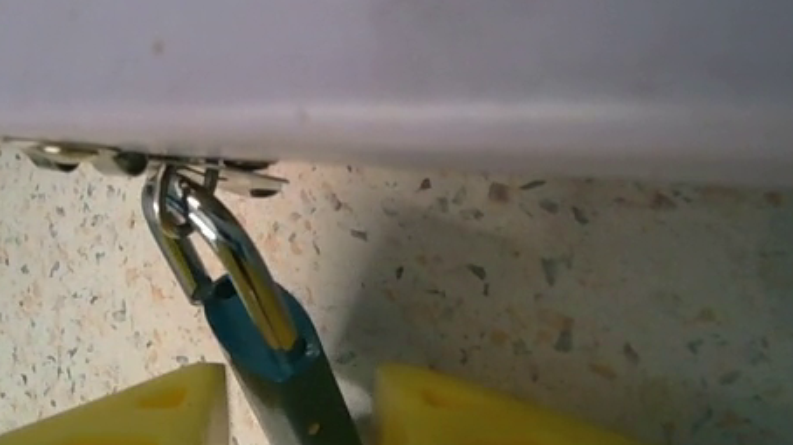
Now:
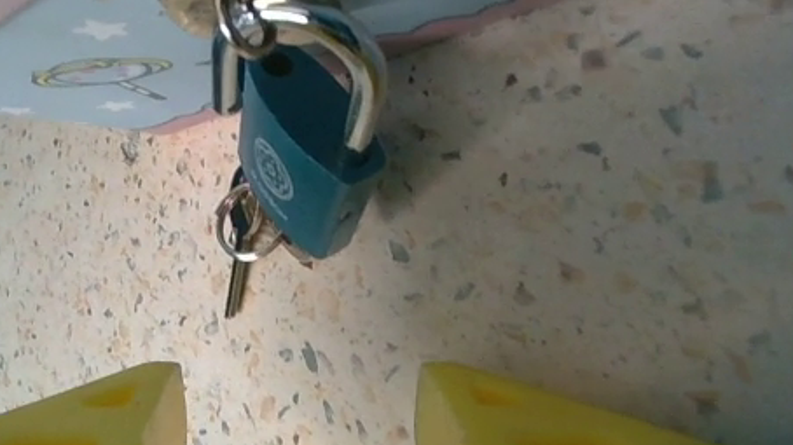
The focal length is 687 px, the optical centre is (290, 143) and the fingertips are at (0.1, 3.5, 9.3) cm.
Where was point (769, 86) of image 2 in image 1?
[632, 270]
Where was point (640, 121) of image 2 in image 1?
[523, 262]
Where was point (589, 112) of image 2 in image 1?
[484, 238]
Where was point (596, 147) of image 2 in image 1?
[482, 272]
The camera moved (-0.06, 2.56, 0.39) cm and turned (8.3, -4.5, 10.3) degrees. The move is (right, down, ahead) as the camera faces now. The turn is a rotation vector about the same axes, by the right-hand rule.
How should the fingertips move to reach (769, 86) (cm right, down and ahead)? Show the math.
Match in image 1: (632, 270)
Lens distortion: small
With the camera's turn undone = (632, 270) rotated by (-8.3, 4.5, -10.3) degrees = (743, 310)
Disparity in y = 310 − 86 = 224 px
Pixels from centre = 310 − 143 = 167 px
Depth = (focal length × move down − pixels from centre × move ahead) ÷ disparity = (687 × 2.56 − 167 × 0.39) ÷ 224 = (1758.72 − 65.13) ÷ 224 = 1693.59 ÷ 224 = 7.6 cm
Right of the camera = (x − centre x) × depth ÷ focal length = (769 − 290) × 7.6 ÷ 687 = 5.3 cm
Down from the camera = (y − centre y) × depth ÷ focal length = (86 − 143) × 7.6 ÷ 687 = -0.6 cm
From the fingertips = (right, down, depth) − fingertips = (5.3, -0.6, 7.6) − (0.1, 3.5, 9.3) = (5.2, -4.1, -1.7) cm
Would closing now pinch that exact spot? no
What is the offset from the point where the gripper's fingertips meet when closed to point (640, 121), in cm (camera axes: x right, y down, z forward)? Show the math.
Match in image 1: (523, 262)
Lens distortion: small
With the camera's turn undone = (523, 262) rotated by (-8.3, 4.5, -10.3) degrees = (622, 321)
Disparity in y = 321 − 121 = 200 px
Pixels from centre = 321 − 143 = 178 px
Depth = (focal length × move down − pixels from centre × move ahead) ÷ disparity = (687 × 2.56 − 178 × 0.39) ÷ 200 = (1758.72 − 69.42) ÷ 200 = 1689.3 ÷ 200 = 8.4 cm
Right of the camera = (x − centre x) × depth ÷ focal length = (640 − 290) × 8.4 ÷ 687 = 4.3 cm
Down from the camera = (y − centre y) × depth ÷ focal length = (121 − 143) × 8.4 ÷ 687 = -0.3 cm
From the fingertips = (right, down, depth) − fingertips = (4.3, -0.3, 8.4) − (0.1, 3.5, 9.3) = (4.2, -3.8, -0.9) cm
Would closing now pinch that exact spot? no
